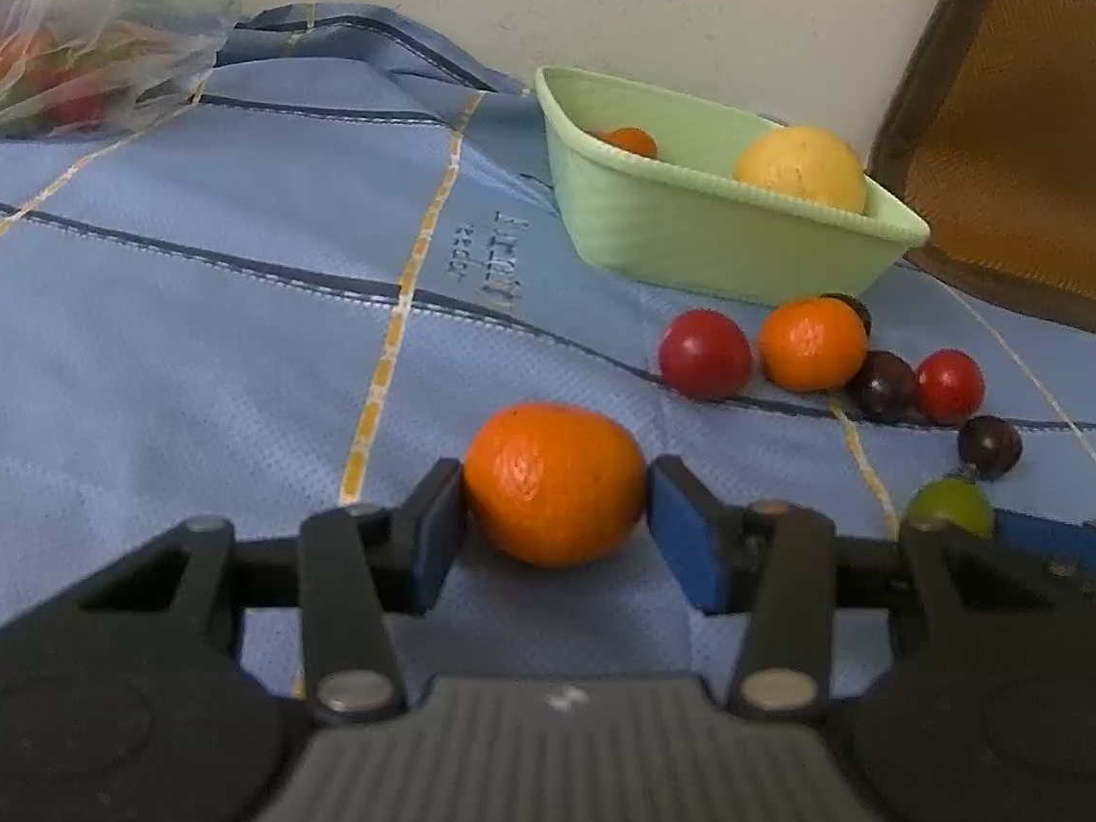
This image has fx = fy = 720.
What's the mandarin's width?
0.036 meters
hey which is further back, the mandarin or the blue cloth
the blue cloth
